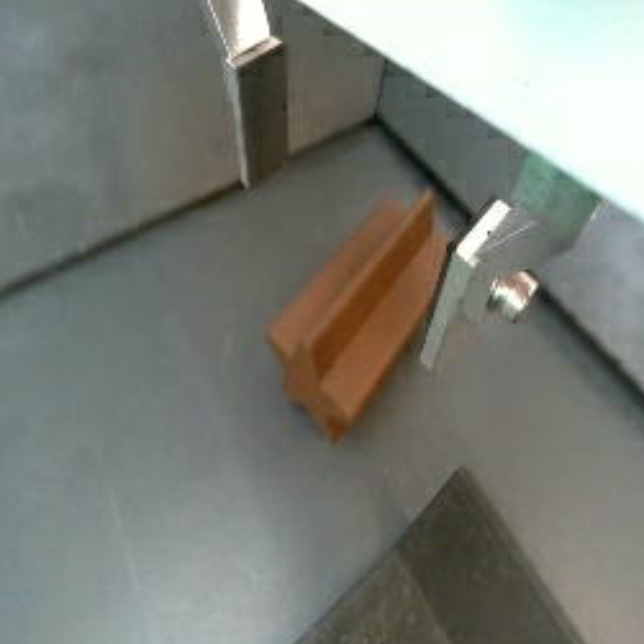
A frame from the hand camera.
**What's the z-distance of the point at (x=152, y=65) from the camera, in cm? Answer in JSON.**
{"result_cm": 25.2}

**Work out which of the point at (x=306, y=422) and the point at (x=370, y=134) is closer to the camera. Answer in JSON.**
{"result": "point at (x=306, y=422)"}

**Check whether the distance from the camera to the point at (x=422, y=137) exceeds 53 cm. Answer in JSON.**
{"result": false}

